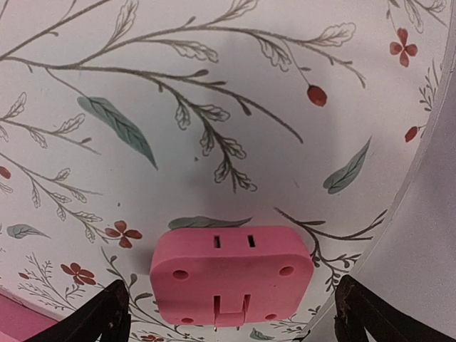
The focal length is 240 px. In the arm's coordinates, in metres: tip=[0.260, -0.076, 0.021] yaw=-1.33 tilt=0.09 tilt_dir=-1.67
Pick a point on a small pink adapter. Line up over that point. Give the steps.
Small pink adapter: at (231, 274)
Spot straight below the gripper: (231, 294)
Offset right in the image: about 0.000 m
Offset up in the image: about 0.017 m
Image right, in the arm's axes = (cos(yaw), sin(yaw)) = (cos(-1.33), sin(-1.33)) = (0.238, -0.971)
Image up, in the arm's axes = (-sin(yaw), cos(yaw)) = (0.971, 0.238)
Move = offset right * image right + offset up * image up = 0.000 * (0.238, -0.971) + 0.017 * (0.971, 0.238) = (0.017, 0.004) m
Target = tip + move = (0.260, -0.076) + (0.017, 0.004) = (0.277, -0.072) m
Length of the move = sqrt(0.017^2 + 0.004^2) = 0.017 m
Lined up to begin with (within 0.02 m)? 0.017 < 0.02, so yes
